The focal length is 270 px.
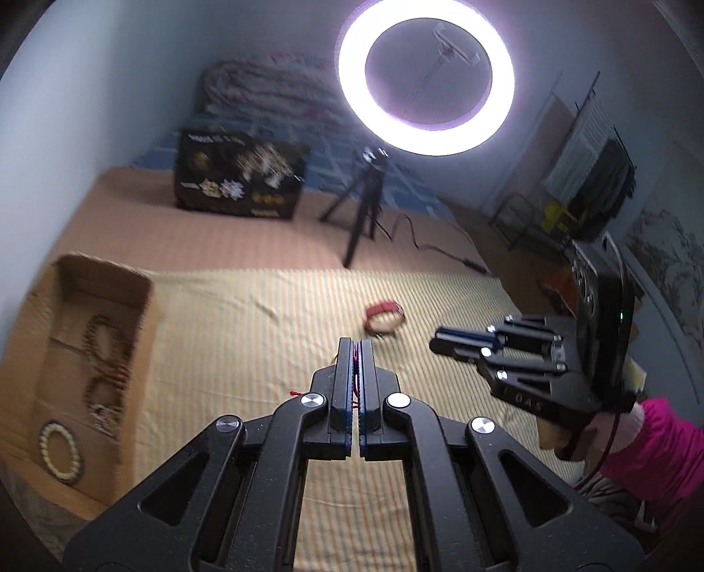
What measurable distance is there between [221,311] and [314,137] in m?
0.89

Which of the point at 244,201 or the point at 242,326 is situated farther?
the point at 244,201

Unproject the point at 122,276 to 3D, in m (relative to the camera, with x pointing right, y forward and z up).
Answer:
(-0.252, 0.218, 0.002)

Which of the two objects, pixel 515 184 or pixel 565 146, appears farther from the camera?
pixel 515 184

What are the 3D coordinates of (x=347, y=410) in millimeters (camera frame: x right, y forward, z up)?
(-2, 79, -42)

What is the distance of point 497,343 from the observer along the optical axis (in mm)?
197

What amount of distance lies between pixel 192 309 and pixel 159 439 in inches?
6.55

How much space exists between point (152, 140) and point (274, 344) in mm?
741

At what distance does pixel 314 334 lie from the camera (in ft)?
1.13

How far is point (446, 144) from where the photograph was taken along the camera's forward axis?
36.5cm

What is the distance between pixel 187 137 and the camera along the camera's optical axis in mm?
335

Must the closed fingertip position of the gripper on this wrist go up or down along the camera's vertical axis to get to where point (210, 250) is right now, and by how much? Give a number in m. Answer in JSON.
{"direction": "up", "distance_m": 0.077}

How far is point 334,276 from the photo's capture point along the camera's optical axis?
430 millimetres

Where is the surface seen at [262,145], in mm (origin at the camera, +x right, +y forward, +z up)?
(-148, 387, 215)

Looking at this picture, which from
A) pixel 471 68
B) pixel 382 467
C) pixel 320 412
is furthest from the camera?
pixel 471 68

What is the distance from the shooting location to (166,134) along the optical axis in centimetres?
63.9

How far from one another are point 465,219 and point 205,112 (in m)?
1.77

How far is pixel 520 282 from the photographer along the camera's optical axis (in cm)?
149.9

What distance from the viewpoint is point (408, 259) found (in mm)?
555

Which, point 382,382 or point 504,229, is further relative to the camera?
point 504,229

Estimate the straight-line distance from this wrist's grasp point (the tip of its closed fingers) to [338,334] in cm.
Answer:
23.1

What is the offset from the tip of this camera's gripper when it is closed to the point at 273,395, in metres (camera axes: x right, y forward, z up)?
(-0.085, 0.134, -0.093)

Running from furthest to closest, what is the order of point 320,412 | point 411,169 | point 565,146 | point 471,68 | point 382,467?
point 565,146, point 411,169, point 471,68, point 382,467, point 320,412

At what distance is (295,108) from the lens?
0.94 m

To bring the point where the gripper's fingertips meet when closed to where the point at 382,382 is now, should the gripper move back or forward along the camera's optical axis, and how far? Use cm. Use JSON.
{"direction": "back", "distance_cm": 3.6}

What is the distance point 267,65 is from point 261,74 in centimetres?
4.4

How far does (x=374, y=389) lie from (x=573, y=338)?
0.20 m
